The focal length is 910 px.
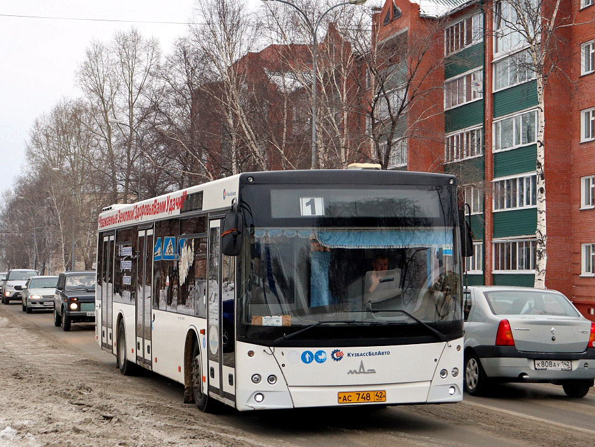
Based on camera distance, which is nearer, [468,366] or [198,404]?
[198,404]

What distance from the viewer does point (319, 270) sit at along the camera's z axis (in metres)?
9.05

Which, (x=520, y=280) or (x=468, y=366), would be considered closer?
(x=468, y=366)

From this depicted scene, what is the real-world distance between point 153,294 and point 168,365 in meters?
1.25

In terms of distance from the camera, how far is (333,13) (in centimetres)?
3520

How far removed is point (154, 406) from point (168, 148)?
3359 centimetres

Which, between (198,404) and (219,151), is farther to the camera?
(219,151)

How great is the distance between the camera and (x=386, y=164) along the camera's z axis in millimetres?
29775

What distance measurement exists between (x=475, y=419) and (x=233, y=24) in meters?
32.6

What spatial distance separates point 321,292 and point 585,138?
2961 cm

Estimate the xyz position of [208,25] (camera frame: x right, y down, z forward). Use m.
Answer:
(-4.00, -8.86, 40.75)

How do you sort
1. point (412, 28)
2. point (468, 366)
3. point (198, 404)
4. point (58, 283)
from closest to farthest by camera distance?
point (198, 404) → point (468, 366) → point (58, 283) → point (412, 28)

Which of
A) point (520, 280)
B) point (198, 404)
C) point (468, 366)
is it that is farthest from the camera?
point (520, 280)

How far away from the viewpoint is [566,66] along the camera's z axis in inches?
1444

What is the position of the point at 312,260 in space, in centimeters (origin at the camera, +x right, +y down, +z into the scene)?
(15, 37, 909)

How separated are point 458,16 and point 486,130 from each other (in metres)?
6.07

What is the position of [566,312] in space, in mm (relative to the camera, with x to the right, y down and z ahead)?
(3793, 1254, 12730)

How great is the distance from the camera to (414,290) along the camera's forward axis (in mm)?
9297

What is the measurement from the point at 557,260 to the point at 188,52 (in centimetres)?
1876

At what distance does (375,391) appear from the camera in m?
9.13

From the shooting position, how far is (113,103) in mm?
66127

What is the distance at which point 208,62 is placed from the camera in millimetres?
41184

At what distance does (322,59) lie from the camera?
1451 inches
